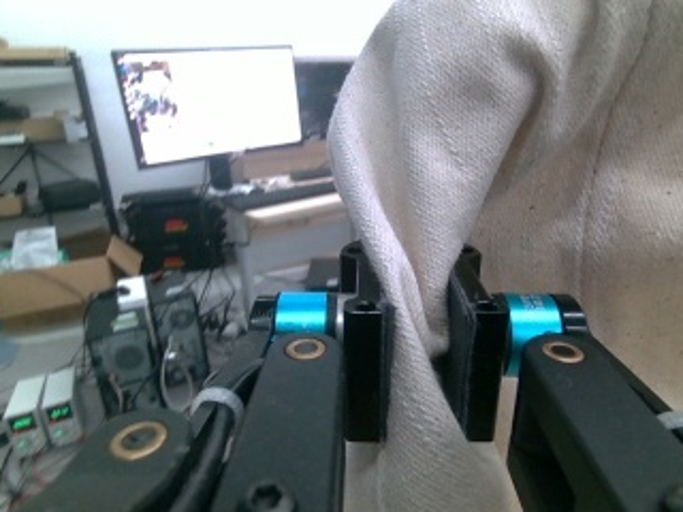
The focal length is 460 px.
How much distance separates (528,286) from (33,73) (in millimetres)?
3207

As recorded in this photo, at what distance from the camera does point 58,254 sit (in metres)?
2.272

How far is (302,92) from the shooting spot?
1890mm

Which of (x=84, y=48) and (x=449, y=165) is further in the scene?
(x=84, y=48)

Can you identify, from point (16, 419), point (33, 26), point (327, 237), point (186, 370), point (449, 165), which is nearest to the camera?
point (449, 165)

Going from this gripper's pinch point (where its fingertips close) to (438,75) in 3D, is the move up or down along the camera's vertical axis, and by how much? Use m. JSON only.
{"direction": "up", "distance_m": 0.045}

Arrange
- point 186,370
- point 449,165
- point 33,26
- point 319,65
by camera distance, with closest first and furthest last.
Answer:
point 449,165 < point 186,370 < point 319,65 < point 33,26

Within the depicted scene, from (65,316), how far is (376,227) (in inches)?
101.63

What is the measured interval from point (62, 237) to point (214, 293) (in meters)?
0.842

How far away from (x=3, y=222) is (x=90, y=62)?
1.015 metres

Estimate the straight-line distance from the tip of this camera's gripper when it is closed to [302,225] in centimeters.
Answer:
197.1

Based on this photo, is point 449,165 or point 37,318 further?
point 37,318

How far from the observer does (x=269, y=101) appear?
5.674ft

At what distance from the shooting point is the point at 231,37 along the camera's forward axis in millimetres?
2895

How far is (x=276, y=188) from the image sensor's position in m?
1.748

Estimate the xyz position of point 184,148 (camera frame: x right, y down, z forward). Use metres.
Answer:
(-0.538, -0.372, 1.617)

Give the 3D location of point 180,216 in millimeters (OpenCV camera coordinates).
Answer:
(-925, -228, 2710)

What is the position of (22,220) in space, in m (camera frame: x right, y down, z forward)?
(-1.761, -0.195, 2.620)

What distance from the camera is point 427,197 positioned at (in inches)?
3.81

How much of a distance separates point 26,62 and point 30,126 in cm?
31.9

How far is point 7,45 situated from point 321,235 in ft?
5.910

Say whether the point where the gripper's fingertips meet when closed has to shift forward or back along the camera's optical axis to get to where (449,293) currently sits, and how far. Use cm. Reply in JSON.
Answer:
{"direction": "back", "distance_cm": 1.8}

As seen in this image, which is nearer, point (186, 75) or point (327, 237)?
point (186, 75)

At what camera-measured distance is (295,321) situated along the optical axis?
0.086m

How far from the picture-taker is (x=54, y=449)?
1477mm

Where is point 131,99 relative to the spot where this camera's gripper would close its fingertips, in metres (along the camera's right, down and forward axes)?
(-0.681, -0.507, 1.383)

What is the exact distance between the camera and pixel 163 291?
5.592 ft
